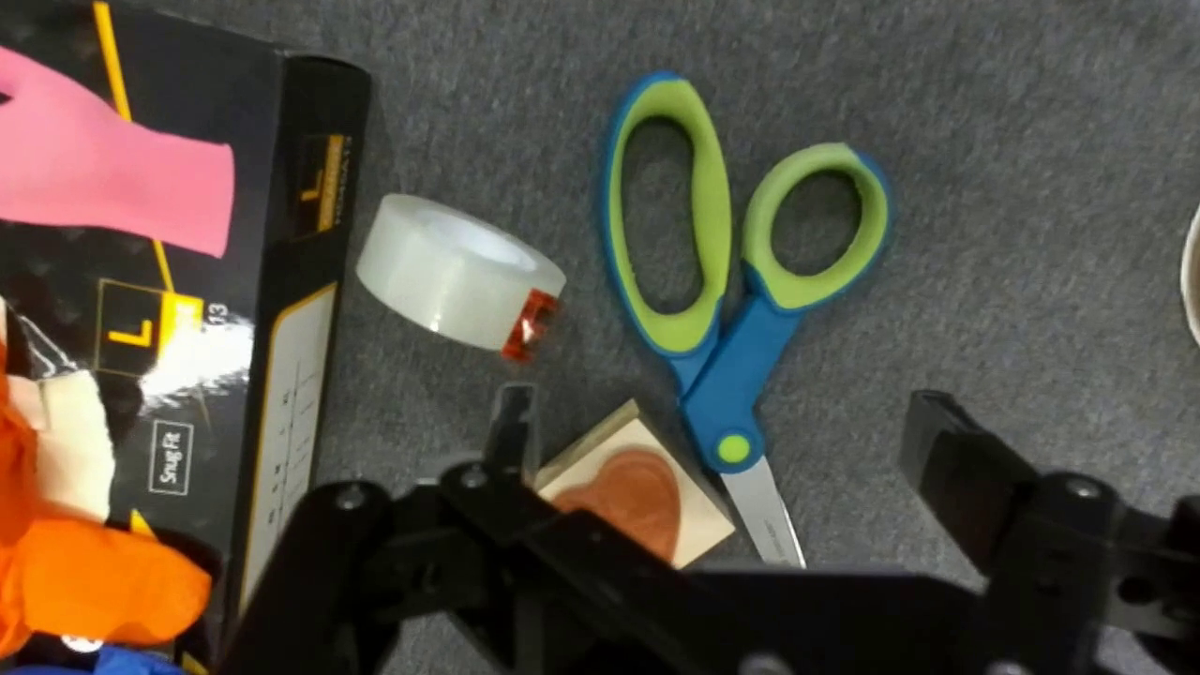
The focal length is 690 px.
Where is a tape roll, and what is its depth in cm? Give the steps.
Pixel: (447, 270)
Endpoints: (367, 239), (548, 313)
Apparent span = √((548 - 367)² + (313 - 239)²) = 196 px
Real span ≈ 4.9 cm
Depth = focal length · real span / apparent span = 690 · 4.9 / 196 = 17.3 cm
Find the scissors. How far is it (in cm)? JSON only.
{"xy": [723, 357], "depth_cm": 21.1}
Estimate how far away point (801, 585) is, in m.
0.094
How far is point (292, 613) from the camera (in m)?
0.084
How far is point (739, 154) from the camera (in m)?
0.203
